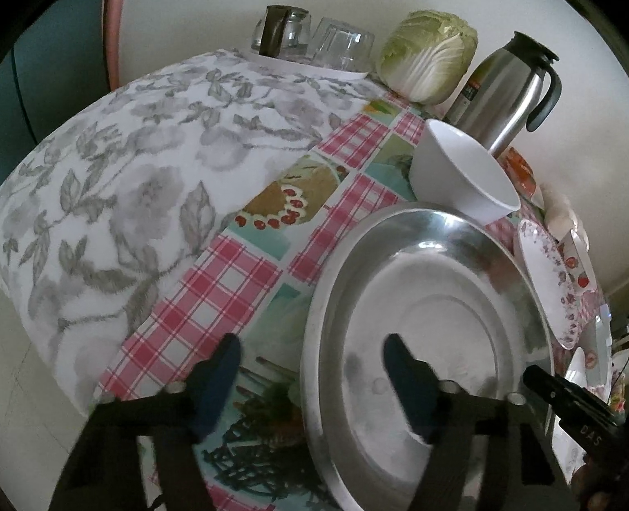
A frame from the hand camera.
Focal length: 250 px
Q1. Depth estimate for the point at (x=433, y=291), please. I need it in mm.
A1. 172 mm

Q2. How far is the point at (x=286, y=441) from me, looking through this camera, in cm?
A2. 10.0 cm

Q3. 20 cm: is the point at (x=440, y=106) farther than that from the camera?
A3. yes

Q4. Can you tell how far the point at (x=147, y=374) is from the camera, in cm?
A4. 9.7 cm

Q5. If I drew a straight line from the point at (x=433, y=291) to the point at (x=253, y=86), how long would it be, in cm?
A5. 31.5 cm

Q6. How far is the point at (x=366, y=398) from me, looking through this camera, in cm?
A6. 12.0 cm

